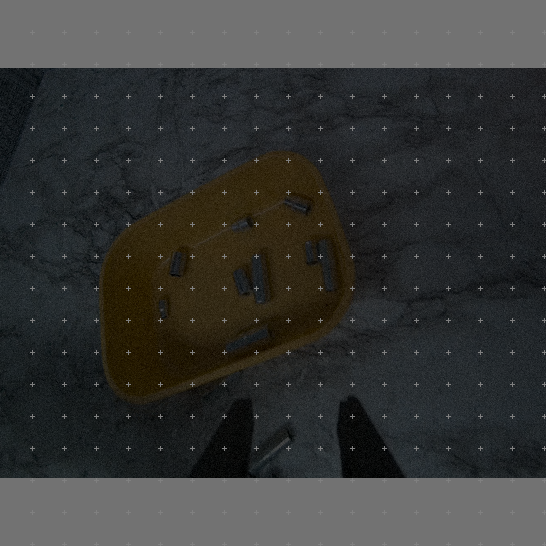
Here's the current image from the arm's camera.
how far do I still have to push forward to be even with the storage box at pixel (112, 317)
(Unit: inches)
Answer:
6.4
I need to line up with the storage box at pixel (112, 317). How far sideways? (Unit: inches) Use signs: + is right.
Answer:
-7.3
